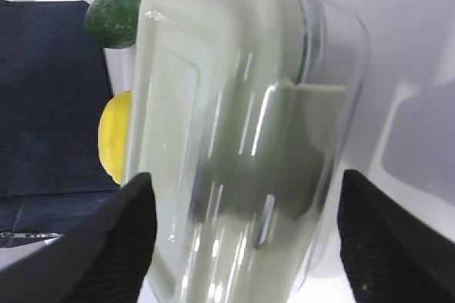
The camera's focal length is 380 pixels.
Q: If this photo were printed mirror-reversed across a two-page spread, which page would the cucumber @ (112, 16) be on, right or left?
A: right
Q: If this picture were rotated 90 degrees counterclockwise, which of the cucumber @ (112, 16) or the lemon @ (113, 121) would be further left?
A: the cucumber
